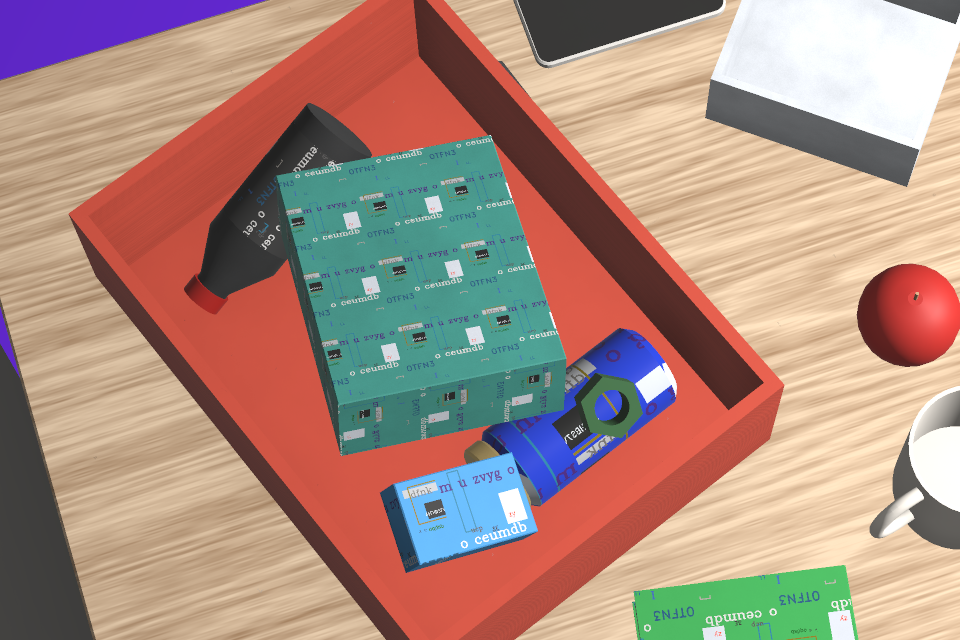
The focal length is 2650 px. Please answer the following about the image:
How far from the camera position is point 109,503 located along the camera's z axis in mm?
1865

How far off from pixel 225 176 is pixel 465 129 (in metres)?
0.182

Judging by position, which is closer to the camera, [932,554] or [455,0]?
[932,554]

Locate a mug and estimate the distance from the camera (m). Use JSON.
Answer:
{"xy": [928, 476], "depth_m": 1.854}

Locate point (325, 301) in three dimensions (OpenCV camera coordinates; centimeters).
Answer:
(-10.1, -1.2, 172.9)

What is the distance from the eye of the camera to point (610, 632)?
1825 mm

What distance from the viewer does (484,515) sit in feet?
5.762

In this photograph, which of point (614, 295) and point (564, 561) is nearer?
point (564, 561)

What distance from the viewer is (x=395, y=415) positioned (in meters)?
1.707

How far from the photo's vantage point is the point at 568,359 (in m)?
1.891

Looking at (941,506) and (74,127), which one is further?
(74,127)

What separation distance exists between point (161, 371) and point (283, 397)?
91 millimetres

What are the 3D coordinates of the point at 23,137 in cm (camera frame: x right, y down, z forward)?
(-33.8, -13.5, 196.3)

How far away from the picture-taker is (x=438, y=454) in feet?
6.131

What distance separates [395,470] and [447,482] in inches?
4.67

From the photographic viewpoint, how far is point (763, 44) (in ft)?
6.472

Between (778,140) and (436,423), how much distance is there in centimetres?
38.5

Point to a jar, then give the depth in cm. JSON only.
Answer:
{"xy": [563, 433], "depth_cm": 180.6}

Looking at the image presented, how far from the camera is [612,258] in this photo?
187.9cm
